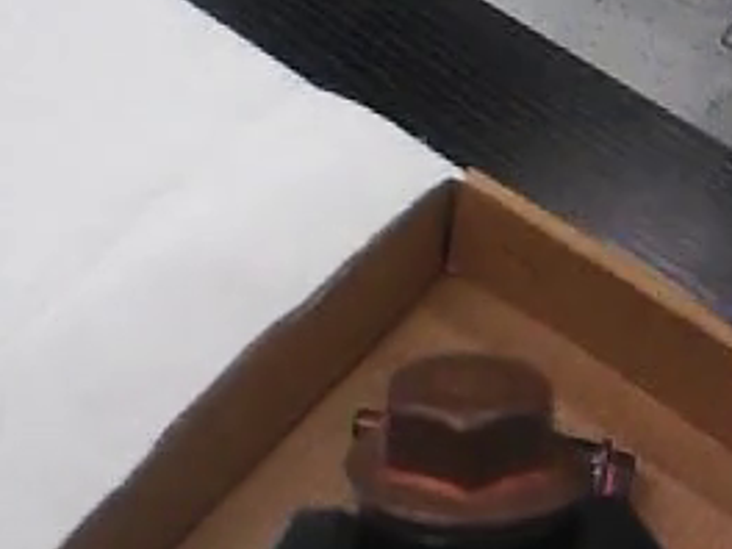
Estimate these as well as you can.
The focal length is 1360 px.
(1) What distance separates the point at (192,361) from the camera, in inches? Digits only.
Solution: 15.1
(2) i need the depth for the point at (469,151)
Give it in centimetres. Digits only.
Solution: 42.3
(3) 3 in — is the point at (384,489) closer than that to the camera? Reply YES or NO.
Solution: NO
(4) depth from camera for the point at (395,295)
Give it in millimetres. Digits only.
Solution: 371
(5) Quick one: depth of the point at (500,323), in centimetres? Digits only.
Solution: 38.0
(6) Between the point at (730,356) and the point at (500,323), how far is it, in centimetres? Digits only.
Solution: 7.2
